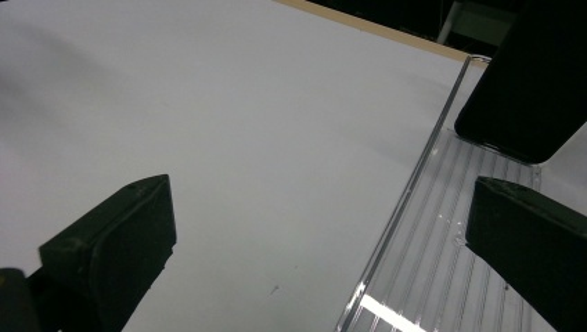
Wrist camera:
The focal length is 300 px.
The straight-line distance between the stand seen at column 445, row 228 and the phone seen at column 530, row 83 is 0.13 metres.
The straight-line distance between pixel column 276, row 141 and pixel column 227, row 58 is 0.15 metres.
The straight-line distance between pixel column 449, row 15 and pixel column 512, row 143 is 1.47 metres.
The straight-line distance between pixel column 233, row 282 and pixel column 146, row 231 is 0.12 metres.
